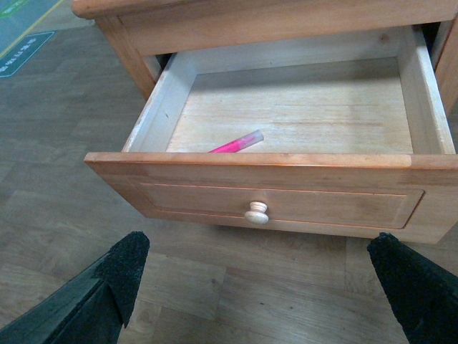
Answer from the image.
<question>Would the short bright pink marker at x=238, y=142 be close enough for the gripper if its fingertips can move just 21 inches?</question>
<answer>Yes</answer>
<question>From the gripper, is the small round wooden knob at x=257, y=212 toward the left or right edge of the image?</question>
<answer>Right</answer>
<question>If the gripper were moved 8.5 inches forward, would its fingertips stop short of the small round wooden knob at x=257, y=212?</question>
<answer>No</answer>
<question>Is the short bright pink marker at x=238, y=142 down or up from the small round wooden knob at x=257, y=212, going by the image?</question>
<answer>Up</answer>
